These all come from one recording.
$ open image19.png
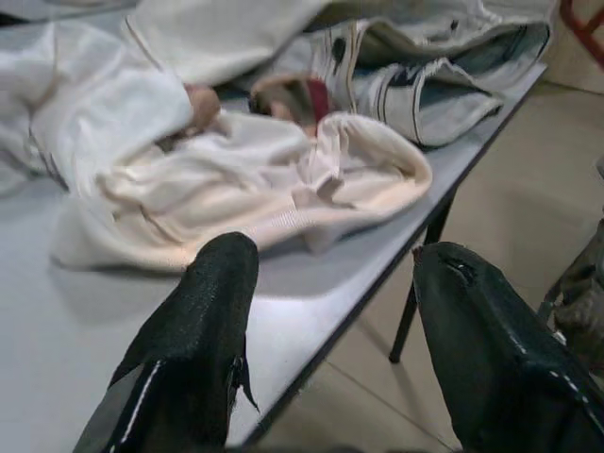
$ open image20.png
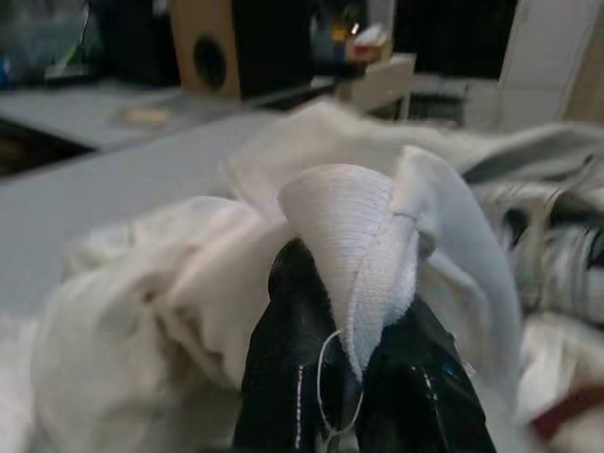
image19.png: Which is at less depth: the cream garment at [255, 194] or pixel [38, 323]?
Pixel [38, 323]
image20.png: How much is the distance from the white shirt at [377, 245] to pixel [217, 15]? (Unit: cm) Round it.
90 cm
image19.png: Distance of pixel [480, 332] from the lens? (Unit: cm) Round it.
7 cm
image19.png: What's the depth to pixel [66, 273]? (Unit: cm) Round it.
20 cm
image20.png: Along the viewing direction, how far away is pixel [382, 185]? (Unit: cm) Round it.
7 cm
